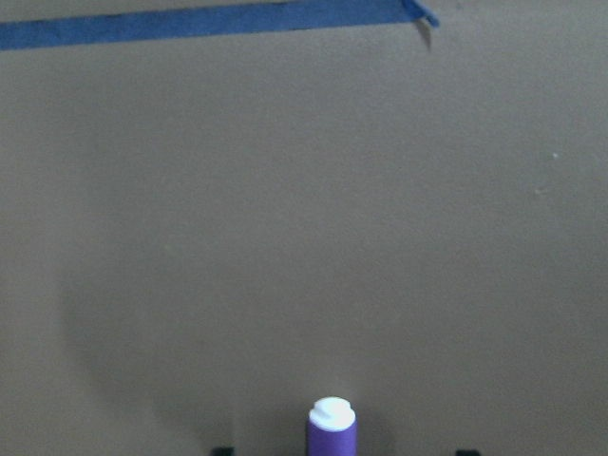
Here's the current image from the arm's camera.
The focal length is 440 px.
the depth at pixel (427, 248)? Roughly is fine.

15 cm

Report the point-to-point distance between pixel (435, 128) and pixel (280, 255). Roughly is fine.

7 cm

How much is the distance from pixel (427, 248) to pixel (406, 443)? Roughly is fine.

7 cm

How much distance separates the camera from pixel (511, 82)? Roughly is fine.

15 cm

Any idea how far pixel (136, 313) is from pixel (154, 20)? Roughly is fine.

11 cm

